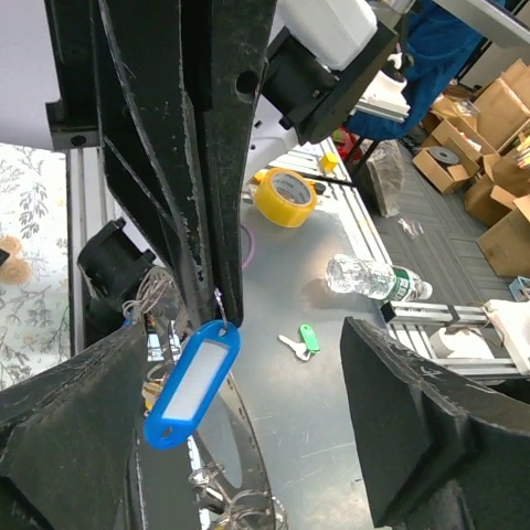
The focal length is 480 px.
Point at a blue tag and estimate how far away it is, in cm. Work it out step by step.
Location: (213, 347)
Endpoints: (159, 448), (224, 323)
Size in the image = √((224 - 159)² + (448 - 323)²) = 141 px
Actual size ≈ 4.8 cm
Distance = focal length × actual size / size in the image = 480 × 4.8 / 141 = 16.3 cm
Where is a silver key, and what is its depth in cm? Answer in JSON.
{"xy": [297, 347], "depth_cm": 69.1}
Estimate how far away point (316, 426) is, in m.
0.626
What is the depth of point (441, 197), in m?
3.076
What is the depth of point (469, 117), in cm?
344.4
